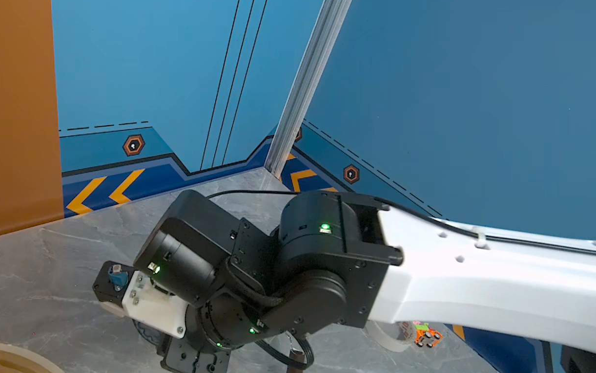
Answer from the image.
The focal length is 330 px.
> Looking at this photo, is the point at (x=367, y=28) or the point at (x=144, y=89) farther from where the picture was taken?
The point at (x=367, y=28) is further away.
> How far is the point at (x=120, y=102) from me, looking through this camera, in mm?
538 mm, roughly.
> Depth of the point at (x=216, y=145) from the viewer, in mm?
It's 790 mm away.
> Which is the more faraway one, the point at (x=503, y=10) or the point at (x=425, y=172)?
It would be the point at (x=425, y=172).
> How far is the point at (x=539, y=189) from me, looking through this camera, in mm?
Depth: 683 mm.
